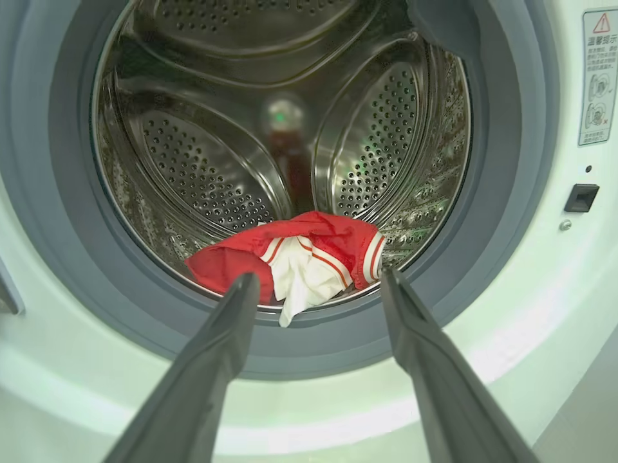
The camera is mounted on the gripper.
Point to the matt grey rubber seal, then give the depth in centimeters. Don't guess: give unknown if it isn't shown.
(28, 193), 16.6 centimeters
